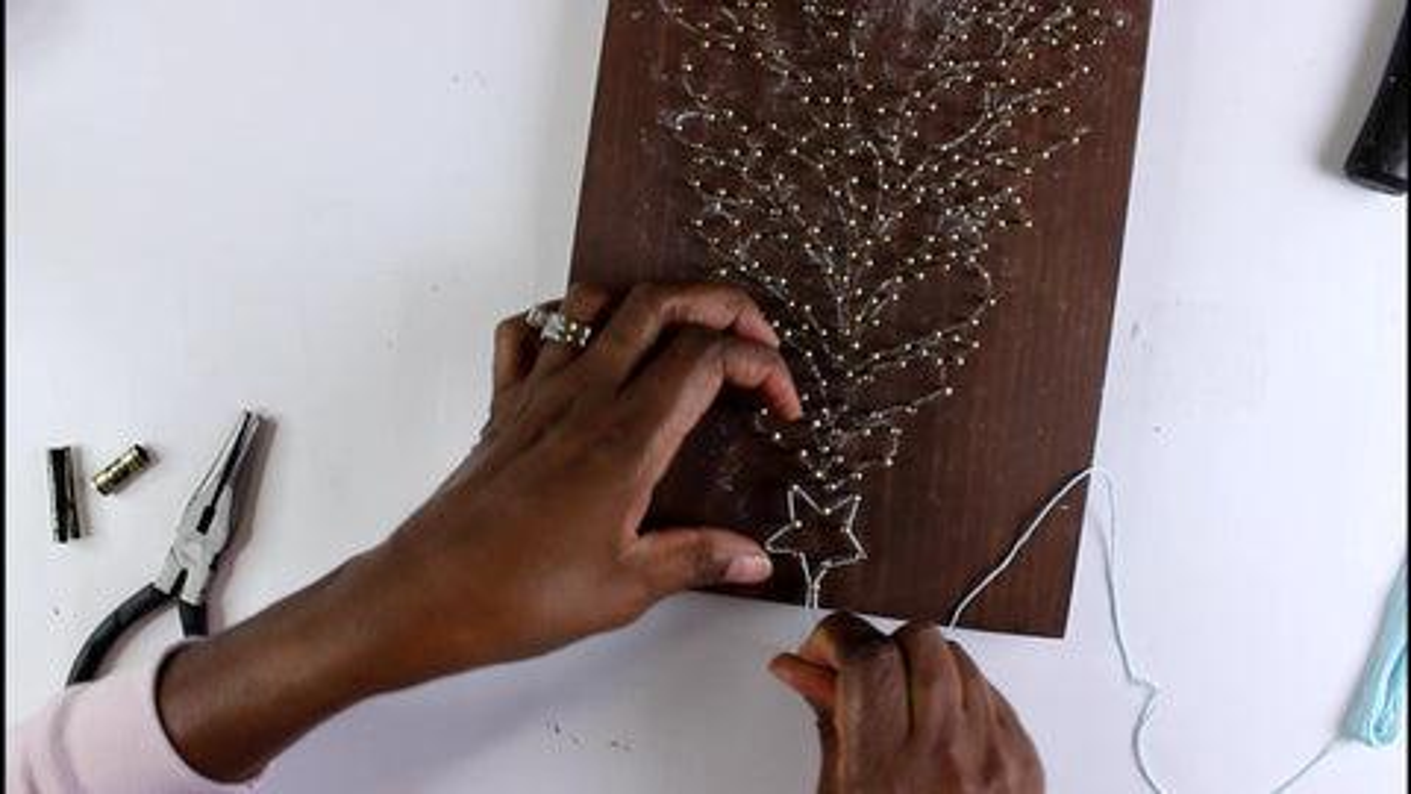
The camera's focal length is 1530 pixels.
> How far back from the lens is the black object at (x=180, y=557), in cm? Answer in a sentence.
The camera is separated from the black object at (x=180, y=557) by 71.4 centimetres.
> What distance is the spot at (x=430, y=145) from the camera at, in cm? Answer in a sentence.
The distance between the lens and the spot at (x=430, y=145) is 72.4 centimetres.
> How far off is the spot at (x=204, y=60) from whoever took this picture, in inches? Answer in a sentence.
The distance between the lens and the spot at (x=204, y=60) is 28.9 inches.
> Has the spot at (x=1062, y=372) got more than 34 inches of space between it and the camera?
no
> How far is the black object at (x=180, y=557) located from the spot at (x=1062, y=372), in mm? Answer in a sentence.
The straight-line distance between the black object at (x=180, y=557) and the spot at (x=1062, y=372) is 413 millimetres.
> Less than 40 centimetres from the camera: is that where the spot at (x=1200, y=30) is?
no
